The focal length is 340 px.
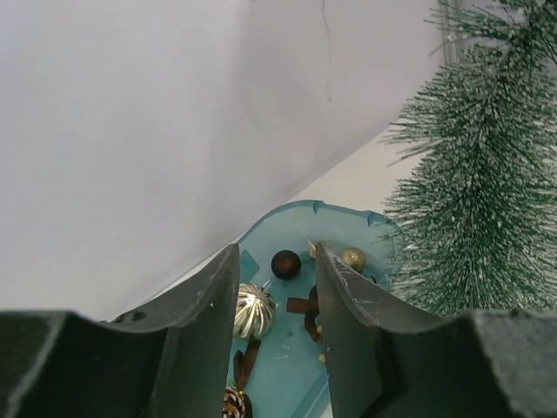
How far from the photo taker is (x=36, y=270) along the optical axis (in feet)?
1.802

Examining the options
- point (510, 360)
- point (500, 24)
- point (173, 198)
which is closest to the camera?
point (510, 360)

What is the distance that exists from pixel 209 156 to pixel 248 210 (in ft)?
0.478

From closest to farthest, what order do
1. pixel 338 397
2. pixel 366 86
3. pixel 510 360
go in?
pixel 510 360, pixel 338 397, pixel 366 86

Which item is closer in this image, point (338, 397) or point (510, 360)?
point (510, 360)

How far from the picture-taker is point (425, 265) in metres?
0.215

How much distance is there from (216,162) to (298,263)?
0.817ft

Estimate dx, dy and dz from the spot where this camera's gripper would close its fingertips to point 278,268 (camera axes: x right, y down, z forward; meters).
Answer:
(-0.002, 0.071, 0.379)

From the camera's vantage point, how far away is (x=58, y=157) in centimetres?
50.8

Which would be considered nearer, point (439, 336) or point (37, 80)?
point (439, 336)

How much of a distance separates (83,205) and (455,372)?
0.616 m

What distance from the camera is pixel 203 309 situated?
8.0 centimetres

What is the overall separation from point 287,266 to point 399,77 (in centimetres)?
54.2

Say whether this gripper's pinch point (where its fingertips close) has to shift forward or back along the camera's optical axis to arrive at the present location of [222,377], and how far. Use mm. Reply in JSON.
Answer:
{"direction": "back", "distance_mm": 47}

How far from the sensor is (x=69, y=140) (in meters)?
0.506

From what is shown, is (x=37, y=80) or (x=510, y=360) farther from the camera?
(x=37, y=80)

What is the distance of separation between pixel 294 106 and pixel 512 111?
55.0 centimetres

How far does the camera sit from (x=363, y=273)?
0.499 m

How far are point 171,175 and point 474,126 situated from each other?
1.722 feet

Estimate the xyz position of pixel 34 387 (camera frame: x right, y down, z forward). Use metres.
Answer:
(-0.022, 0.016, 0.031)

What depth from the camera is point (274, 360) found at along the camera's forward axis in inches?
17.69

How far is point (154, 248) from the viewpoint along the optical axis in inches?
25.12

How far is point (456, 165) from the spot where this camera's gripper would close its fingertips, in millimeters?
108

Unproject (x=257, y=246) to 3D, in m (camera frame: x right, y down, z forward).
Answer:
(-0.039, 0.055, 0.550)

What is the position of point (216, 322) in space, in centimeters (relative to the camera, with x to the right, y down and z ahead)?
(-1.8, 3.0, 9.1)

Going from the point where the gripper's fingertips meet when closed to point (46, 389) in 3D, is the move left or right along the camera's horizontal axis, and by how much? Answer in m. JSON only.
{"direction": "left", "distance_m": 0.020}

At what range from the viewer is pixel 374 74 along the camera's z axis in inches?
29.39
